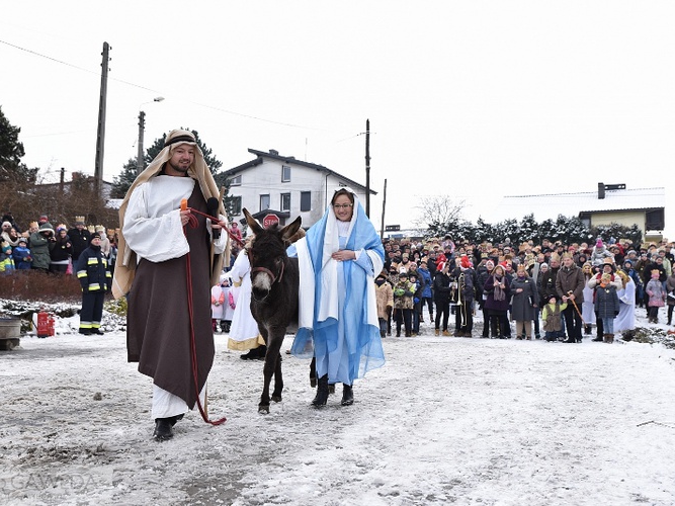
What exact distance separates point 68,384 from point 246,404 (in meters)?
2.38

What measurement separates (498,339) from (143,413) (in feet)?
37.9

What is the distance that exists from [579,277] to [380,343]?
1079 cm

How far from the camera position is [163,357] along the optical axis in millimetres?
5095

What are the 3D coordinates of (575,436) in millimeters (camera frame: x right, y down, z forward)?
(1924, 1486, 5247)

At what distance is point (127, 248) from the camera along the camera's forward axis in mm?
5584

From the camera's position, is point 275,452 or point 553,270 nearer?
point 275,452

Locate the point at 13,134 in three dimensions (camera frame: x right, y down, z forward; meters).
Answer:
(-20.84, -7.65, 41.13)

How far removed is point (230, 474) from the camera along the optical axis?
13.5 feet

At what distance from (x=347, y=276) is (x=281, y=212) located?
51.3 metres

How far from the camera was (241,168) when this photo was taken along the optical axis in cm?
5930

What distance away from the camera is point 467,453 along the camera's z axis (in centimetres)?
469

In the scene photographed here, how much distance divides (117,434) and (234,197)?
42049mm

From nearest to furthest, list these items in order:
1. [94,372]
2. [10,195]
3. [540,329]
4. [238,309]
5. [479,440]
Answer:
[479,440] → [94,372] → [238,309] → [540,329] → [10,195]

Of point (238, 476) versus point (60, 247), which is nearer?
point (238, 476)

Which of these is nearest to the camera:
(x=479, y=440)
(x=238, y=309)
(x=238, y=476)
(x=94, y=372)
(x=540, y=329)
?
(x=238, y=476)

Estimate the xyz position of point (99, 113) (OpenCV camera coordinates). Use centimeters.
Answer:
(-885, -518, 2383)

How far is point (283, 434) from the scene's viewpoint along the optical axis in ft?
17.0

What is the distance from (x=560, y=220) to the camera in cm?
3376

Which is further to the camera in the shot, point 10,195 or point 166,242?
point 10,195

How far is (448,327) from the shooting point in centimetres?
1882

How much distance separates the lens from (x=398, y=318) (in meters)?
16.8

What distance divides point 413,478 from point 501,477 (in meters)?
0.57
